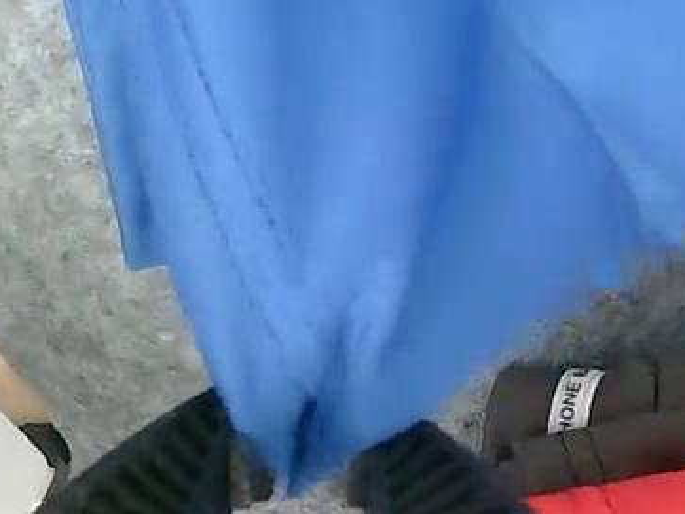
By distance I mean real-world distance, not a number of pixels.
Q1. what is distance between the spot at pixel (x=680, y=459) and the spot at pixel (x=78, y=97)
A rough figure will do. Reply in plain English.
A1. Straight-line distance, the spot at pixel (x=680, y=459) to the spot at pixel (x=78, y=97): 0.16 meters.

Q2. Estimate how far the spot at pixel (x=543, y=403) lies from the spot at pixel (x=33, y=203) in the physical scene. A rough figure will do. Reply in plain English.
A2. Taking depth into account, the spot at pixel (x=33, y=203) and the spot at pixel (x=543, y=403) are 0.14 meters apart.

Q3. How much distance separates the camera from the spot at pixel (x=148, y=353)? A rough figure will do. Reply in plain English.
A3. Relative to the camera, the spot at pixel (x=148, y=353) sits at a depth of 0.23 meters.

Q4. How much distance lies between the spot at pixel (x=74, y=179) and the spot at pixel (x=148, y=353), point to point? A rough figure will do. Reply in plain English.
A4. Going straight from the spot at pixel (x=74, y=179) to the spot at pixel (x=148, y=353) covers 0.05 meters.

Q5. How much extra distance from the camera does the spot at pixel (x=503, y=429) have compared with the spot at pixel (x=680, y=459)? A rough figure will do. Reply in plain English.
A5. Relative to the spot at pixel (x=680, y=459), the spot at pixel (x=503, y=429) is further back by 0.03 meters.

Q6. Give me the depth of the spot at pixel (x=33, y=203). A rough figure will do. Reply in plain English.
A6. Relative to the camera, the spot at pixel (x=33, y=203) sits at a depth of 0.21 meters.

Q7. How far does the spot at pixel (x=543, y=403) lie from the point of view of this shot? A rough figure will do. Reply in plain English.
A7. The spot at pixel (x=543, y=403) is at a depth of 0.21 meters.

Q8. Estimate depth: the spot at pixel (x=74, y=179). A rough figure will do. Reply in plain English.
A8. The spot at pixel (x=74, y=179) is at a depth of 0.21 meters.

